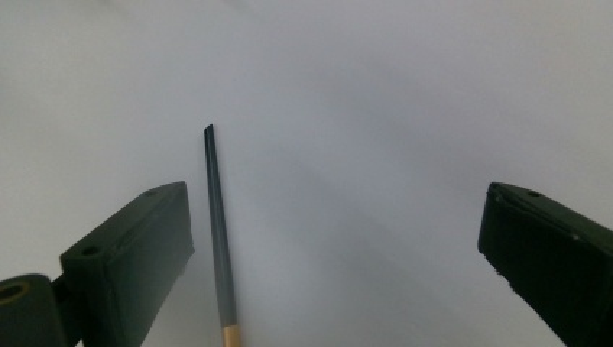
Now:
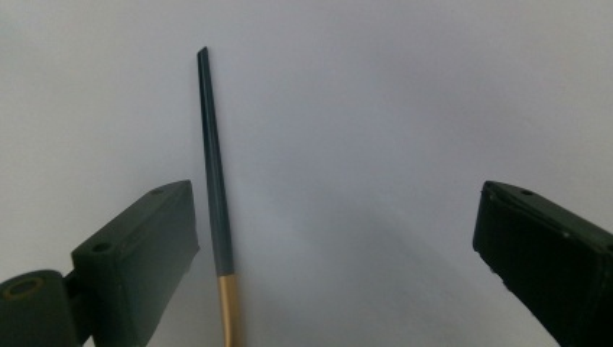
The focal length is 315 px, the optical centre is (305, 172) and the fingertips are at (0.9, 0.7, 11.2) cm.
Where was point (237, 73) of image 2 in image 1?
[239, 143]
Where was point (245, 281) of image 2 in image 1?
[247, 331]
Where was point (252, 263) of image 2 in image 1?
[254, 313]
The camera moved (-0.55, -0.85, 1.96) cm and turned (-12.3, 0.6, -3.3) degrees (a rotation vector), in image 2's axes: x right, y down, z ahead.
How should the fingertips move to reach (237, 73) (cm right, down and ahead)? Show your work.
Match in image 1: (239, 143)
Lens distortion: small
Corrected for the turn = (239, 143) rotated by (12.3, -0.6, 3.3) degrees = (236, 68)
Shift in y = 68 − 73 = -5 px, too small to triangulate
Estimated depth ≈ 15.4 cm
Right of the camera = (x − centre x) × depth ÷ focal length = (237 − 305) × 15.4 ÷ 315 = -3.3 cm
Down from the camera = (y − centre y) × depth ÷ focal length = (73 − 172) × 15.4 ÷ 315 = -4.8 cm
Offset = (right, down, depth) − fingertips = (-3.3, -4.8, 15.4) − (0.9, 0.7, 11.2) = (-4.2, -5.5, 4.2) cm
Between the fingers? no
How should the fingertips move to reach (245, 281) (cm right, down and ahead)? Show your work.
Match in image 1: (247, 331)
Lens distortion: small
Corrected for the turn = (247, 331) rotated by (12.3, -0.6, 3.3) degrees = (242, 250)
Shift in y = 250 − 281 = -31 px
Pixels from centre = 250 − 172 = 78 px
Depth = (focal length × move down − pixels from centre × move ahead) ÷ shift = (315 × (-0.85) − 78 × 1.96) ÷ (-31) = (-267.75 − 152.88) ÷ (-31) = -420.63 ÷ (-31) = 13.6 cm
Right of the camera = (x − centre x) × depth ÷ focal length = (245 − 305) × 13.6 ÷ 315 = -2.6 cm
Down from the camera = (y − centre y) × depth ÷ focal length = (281 − 172) × 13.6 ÷ 315 = 4.7 cm
Offset = (right, down, depth) − fingertips = (-2.6, 4.7, 13.6) − (0.9, 0.7, 11.2) = (-3.5, 4.0, 2.4) cm
Between the fingers? no
